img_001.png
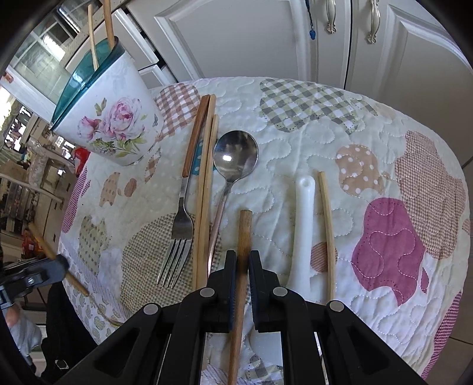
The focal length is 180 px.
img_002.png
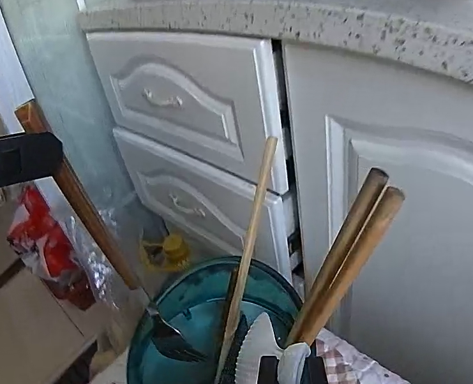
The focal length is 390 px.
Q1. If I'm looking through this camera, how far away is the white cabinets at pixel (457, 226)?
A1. about 363 mm

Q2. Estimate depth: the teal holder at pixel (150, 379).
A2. about 235 mm

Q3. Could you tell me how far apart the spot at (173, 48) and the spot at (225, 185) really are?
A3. about 222 mm

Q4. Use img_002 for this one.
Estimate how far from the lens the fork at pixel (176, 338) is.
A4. about 255 mm

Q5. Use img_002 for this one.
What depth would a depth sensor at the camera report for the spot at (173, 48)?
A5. about 518 mm

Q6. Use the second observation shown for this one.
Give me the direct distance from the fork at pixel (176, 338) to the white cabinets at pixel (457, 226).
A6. about 301 mm

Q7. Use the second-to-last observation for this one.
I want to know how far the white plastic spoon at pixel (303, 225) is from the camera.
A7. about 125 mm

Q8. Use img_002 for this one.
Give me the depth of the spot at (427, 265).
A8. about 426 mm

